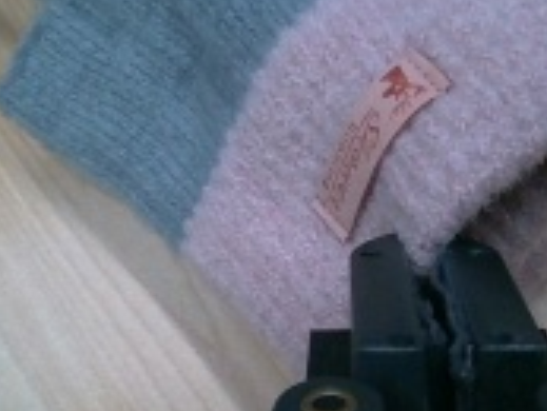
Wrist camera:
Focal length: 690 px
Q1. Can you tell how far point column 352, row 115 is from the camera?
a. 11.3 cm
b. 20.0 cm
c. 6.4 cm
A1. a.

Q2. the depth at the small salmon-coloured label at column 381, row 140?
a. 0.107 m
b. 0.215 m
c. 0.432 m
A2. a.

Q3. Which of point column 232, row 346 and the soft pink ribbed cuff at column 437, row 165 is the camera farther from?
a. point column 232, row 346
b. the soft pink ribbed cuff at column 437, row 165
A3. a.

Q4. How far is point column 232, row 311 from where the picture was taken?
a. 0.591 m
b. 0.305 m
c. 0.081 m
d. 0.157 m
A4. d.

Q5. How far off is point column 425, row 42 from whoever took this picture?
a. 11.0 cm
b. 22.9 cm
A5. a.

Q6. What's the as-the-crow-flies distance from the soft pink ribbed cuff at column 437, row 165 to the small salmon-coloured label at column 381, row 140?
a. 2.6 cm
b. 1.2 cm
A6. b.

